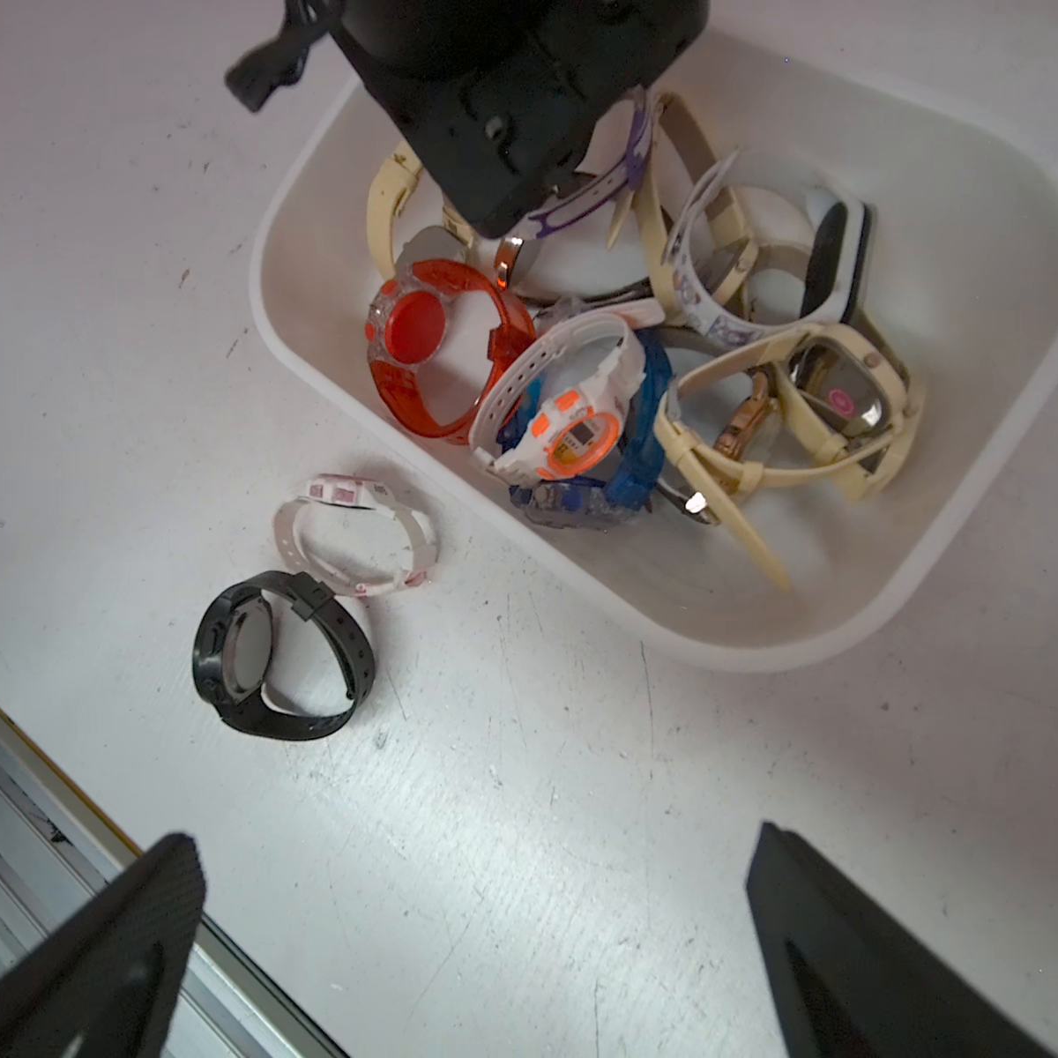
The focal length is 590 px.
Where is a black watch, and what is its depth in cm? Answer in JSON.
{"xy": [239, 633], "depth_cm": 23.8}
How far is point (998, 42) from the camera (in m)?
0.229
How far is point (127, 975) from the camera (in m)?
0.071
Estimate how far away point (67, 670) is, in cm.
30.0
